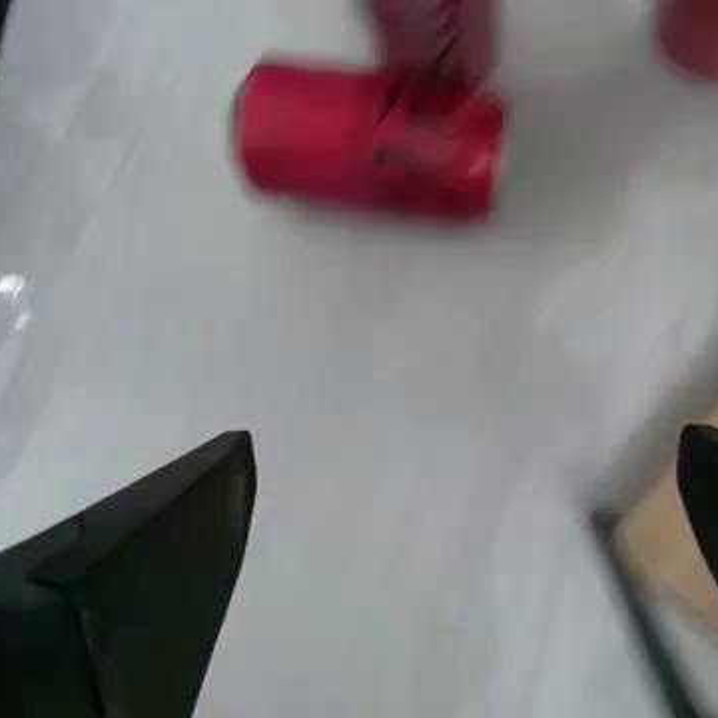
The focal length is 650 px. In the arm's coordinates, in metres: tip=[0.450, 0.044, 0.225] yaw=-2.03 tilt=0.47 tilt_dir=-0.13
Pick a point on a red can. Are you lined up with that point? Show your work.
Red can: at (371, 140)
Spot straight below the gripper: (494, 430)
Gap right in the picture: about -0.049 m
Gap up in the picture: about 0.123 m
Picture right, in the arm's axes = (cos(yaw), sin(yaw)) = (cos(-2.03), sin(-2.03)) = (-0.443, -0.896)
Picture up, in the arm's axes = (-sin(yaw), cos(yaw)) = (0.896, -0.443)
Move = gap right * picture right + gap up * picture up = -0.049 * (-0.443, -0.896) + 0.123 * (0.896, -0.443) = (0.132, -0.011) m
Goal = tip + move = (0.450, 0.044) + (0.132, -0.011) = (0.582, 0.033) m
Distance to move = sqrt(0.132^2 + (-0.011)^2) = 0.132 m
Lined up (within 0.02 m)? 0.132 >= 0.02, so no
